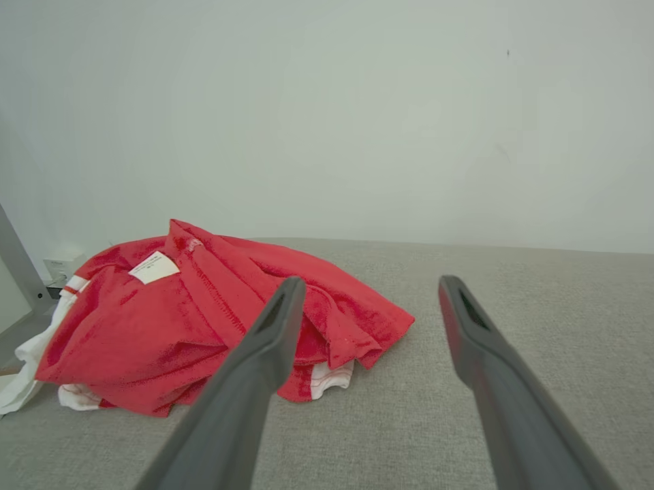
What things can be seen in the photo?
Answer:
Red and white cloth, grey surface, pale wall, gripper fingers
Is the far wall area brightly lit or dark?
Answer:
Brightly lit
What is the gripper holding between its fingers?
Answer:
Nothing, it is open and empty
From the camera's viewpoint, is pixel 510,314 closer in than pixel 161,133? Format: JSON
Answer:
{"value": true}
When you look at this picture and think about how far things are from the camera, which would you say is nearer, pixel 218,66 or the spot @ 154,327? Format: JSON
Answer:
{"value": "spot @ 154,327"}
